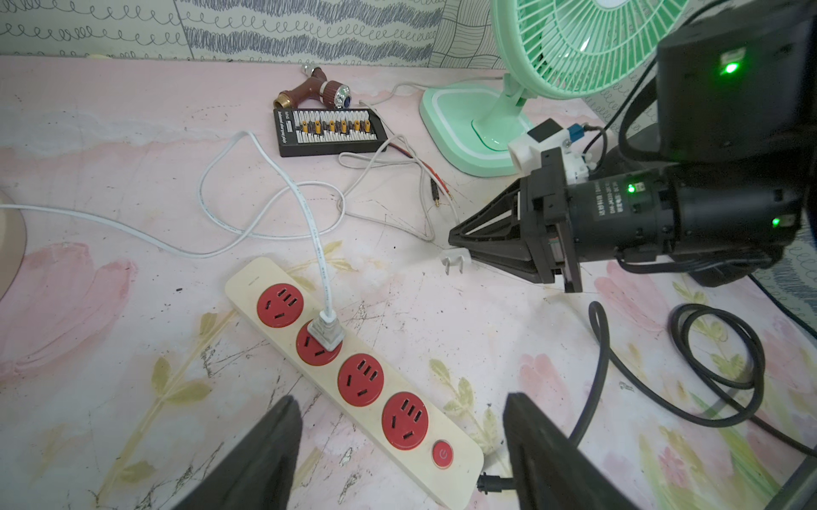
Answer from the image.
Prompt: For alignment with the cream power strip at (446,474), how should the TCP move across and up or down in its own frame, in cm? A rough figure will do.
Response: The alignment correction needed for the cream power strip at (446,474) in the end effector's frame is 3 centimetres to the right and 15 centimetres down.

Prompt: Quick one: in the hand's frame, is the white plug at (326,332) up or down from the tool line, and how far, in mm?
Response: For the arm to point straight at the white plug at (326,332), its up/down shift in the tool frame is 64 millimetres down.

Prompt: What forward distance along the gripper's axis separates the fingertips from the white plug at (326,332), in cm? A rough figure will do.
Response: The gripper's remaining advance to be level with the white plug at (326,332) is 11 centimetres.

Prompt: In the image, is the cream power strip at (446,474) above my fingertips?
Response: No.

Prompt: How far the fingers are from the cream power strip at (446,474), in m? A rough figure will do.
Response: Measured at the fingertips, my distance to the cream power strip at (446,474) is 0.16 metres.

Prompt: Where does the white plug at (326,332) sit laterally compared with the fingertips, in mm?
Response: In the left-right direction, the white plug at (326,332) is displaced from the claw by 58 millimetres to the left.

